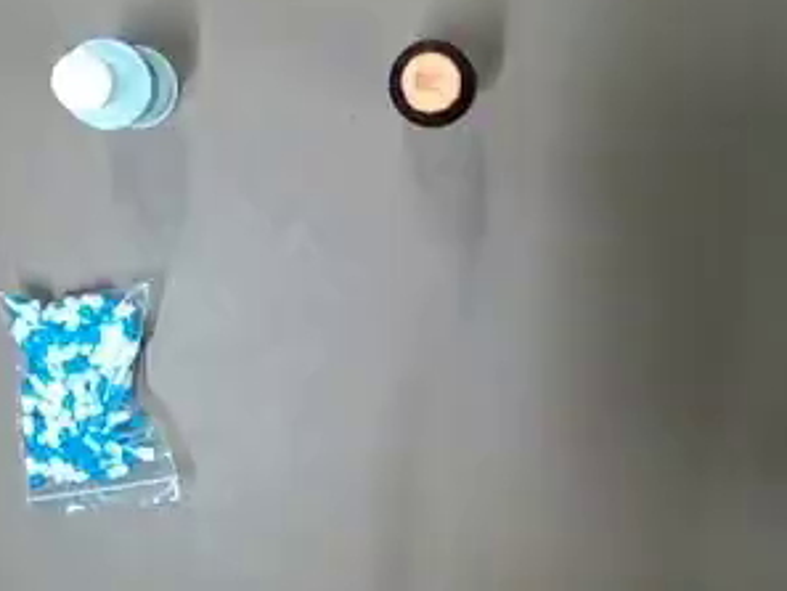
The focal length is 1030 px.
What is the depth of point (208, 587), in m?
0.639
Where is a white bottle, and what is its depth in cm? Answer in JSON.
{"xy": [112, 86], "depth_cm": 50.2}
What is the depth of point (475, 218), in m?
0.604
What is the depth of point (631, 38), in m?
0.588
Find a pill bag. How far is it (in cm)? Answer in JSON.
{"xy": [94, 449], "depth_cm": 61.6}
